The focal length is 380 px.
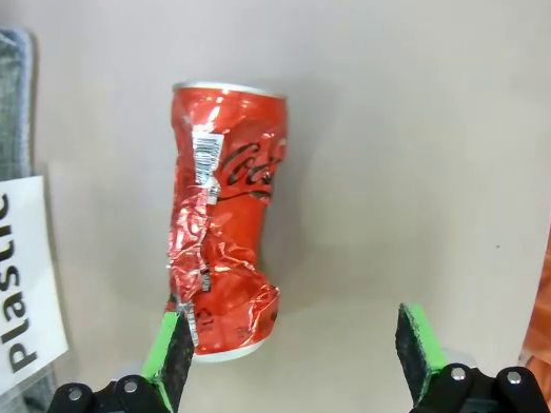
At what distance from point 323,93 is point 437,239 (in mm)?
104

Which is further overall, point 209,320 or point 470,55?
point 470,55

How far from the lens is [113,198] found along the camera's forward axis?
0.193 metres

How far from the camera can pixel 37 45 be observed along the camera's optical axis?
0.577 feet

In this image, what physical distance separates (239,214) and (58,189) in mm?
111

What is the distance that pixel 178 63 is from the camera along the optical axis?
184 mm

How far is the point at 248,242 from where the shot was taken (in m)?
0.166

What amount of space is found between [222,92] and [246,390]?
0.174 meters

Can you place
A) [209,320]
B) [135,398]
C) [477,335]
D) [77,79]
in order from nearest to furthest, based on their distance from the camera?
[135,398], [209,320], [77,79], [477,335]

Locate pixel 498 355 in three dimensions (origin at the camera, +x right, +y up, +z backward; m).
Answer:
(0.157, -0.104, -0.222)

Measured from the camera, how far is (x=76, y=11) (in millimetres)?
174

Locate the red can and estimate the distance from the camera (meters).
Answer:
(221, 241), 0.158 meters

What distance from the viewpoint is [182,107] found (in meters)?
0.145

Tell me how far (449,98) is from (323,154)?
0.079 meters

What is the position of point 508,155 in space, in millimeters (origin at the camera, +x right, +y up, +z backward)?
(140, 32, -199)

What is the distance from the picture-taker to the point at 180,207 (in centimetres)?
15.7

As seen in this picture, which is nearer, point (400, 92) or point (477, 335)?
point (400, 92)

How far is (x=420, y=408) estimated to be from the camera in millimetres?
78
